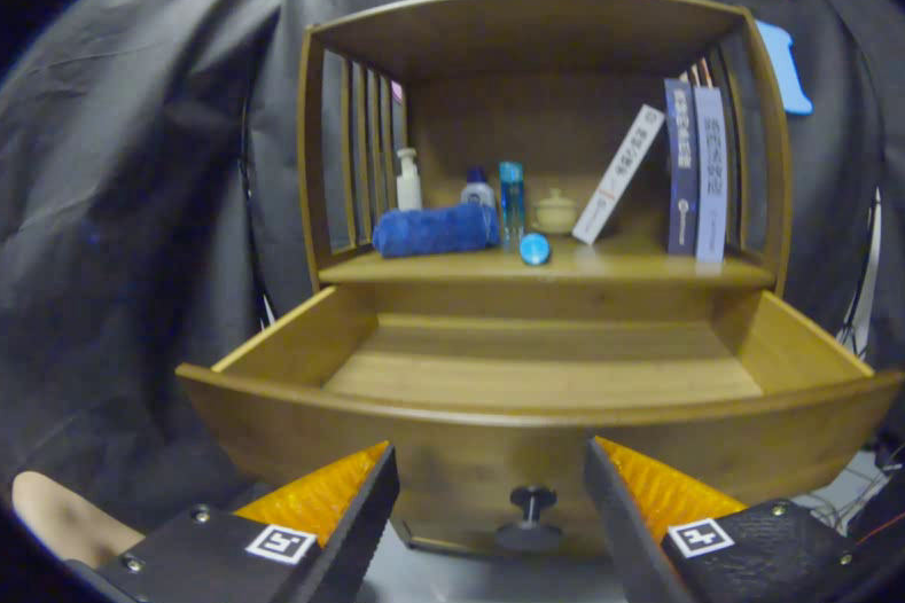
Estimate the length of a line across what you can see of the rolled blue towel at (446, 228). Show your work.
Actual size ≈ 17.1 cm
Endpoints: (372, 237), (499, 223)
Apparent size = √((499 − 372)² + (237 − 223)²) = 128 px
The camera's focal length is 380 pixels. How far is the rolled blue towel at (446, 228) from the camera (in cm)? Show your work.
Depth = focal length × actual size ÷ apparent size = 380 × 17.1 ÷ 128 = 50.8 cm
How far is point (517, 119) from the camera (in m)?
0.624
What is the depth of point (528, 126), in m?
0.627
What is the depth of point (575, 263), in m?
0.415
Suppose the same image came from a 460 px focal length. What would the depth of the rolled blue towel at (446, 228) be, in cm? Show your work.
Depth = focal length × actual size ÷ apparent size = 460 × 17.1 ÷ 128 = 61.5 cm
